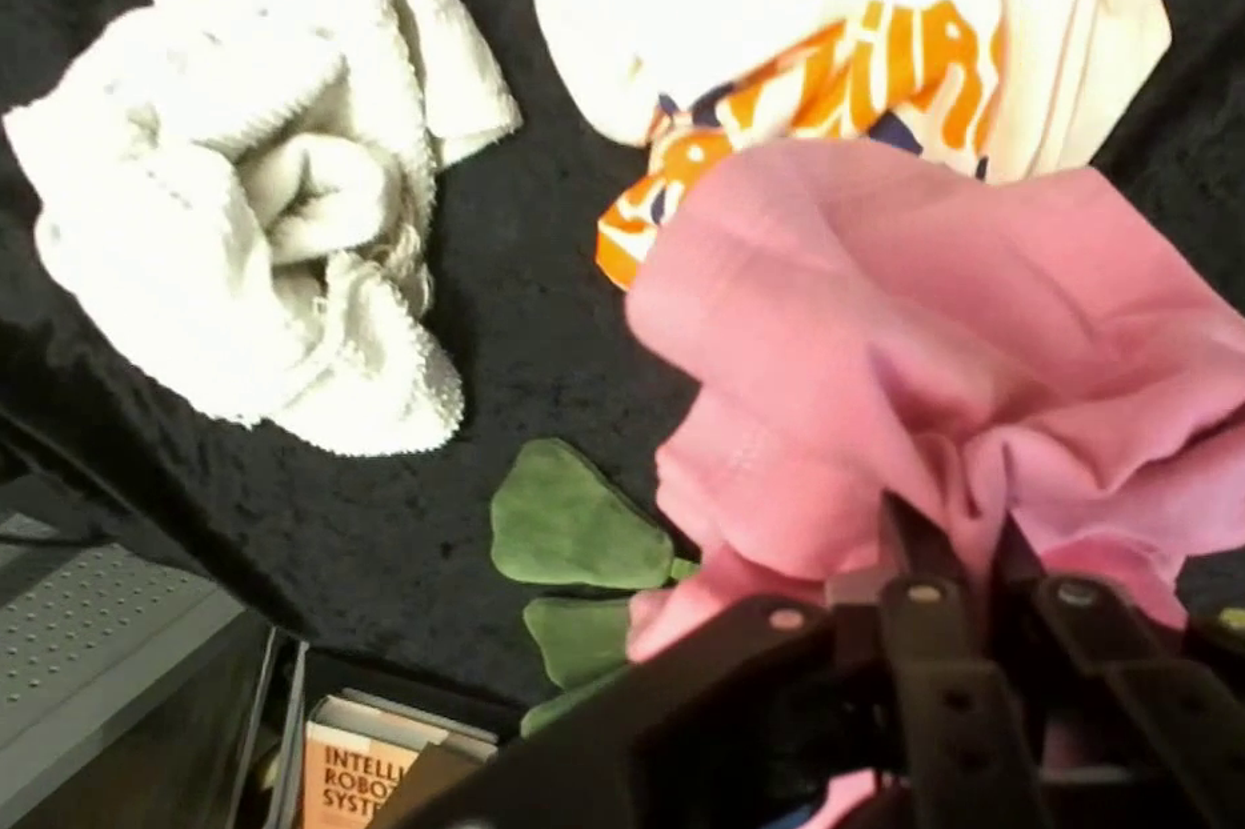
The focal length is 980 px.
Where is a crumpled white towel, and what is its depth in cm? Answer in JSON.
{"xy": [151, 241], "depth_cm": 31.1}
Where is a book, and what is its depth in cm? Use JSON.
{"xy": [343, 787], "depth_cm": 96.9}
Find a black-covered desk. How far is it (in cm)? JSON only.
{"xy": [543, 336], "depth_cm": 40.5}
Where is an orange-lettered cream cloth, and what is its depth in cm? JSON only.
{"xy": [1071, 41], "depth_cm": 31.0}
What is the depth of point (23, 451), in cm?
42.9
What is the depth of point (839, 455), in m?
0.161
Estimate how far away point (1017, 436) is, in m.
0.152
